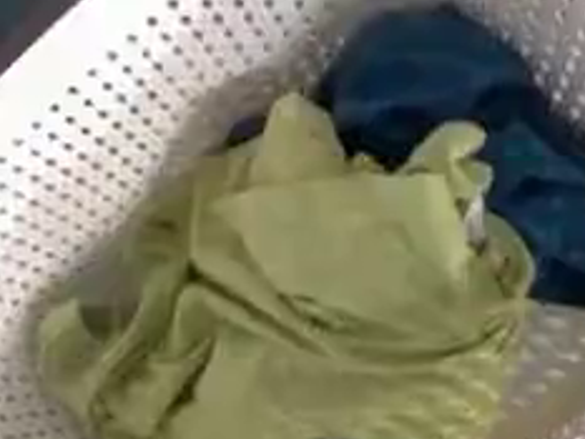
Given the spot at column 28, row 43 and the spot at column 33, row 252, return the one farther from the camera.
the spot at column 33, row 252
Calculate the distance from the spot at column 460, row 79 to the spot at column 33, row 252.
about 0.246 metres
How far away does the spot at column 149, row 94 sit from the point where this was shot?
about 0.441 metres
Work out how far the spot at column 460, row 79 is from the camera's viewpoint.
about 0.426 metres
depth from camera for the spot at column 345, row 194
about 0.380 metres
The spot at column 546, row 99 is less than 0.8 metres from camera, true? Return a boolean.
true
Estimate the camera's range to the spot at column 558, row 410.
about 0.472 metres
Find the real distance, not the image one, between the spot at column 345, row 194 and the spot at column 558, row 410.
about 0.185 metres
